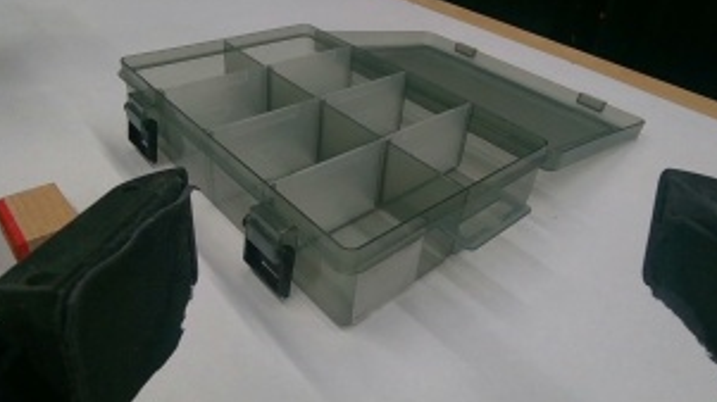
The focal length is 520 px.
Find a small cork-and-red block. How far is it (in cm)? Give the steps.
Position in the image: (34, 210)
Opposite edges: (5, 233), (58, 192)
Apparent size = √((58 - 5)² + (233 - 192)²) = 67 px
Real size ≈ 2.6 cm
Depth = focal length × real size / apparent size = 520 × 2.6 / 67 = 20.2 cm
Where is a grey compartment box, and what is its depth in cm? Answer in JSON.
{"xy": [403, 151], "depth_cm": 23.3}
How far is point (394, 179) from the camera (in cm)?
24.3
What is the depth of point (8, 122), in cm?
29.3
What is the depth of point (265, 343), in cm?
19.0
